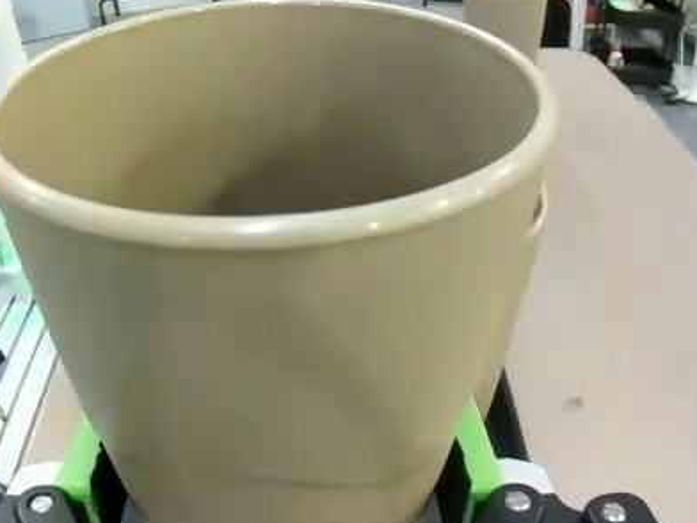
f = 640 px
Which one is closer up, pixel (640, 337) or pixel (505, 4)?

Going with pixel (640, 337).

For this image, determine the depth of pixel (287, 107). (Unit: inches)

4.7 in or so.

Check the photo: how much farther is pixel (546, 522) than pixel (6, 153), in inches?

0.8 in more distance.

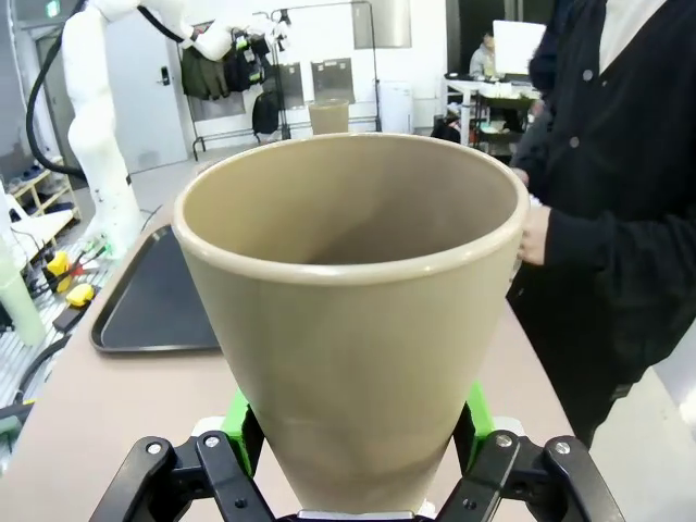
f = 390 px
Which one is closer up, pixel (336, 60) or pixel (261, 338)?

Going with pixel (261, 338).

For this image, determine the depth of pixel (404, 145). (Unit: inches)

4.3 in or so.

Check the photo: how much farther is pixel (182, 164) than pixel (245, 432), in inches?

150.9 in more distance.

